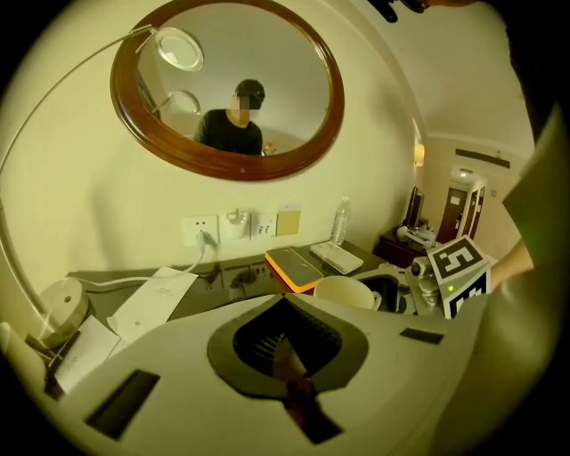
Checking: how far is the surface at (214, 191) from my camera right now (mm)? 330 mm
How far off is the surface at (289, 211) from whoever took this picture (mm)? 475 mm
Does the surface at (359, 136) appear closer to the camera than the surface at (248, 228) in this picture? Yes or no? no
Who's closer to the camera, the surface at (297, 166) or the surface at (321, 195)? the surface at (297, 166)
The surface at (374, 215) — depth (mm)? 889 mm
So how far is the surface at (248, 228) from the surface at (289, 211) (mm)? 158 mm
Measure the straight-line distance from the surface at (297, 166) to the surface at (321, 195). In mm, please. 179 mm
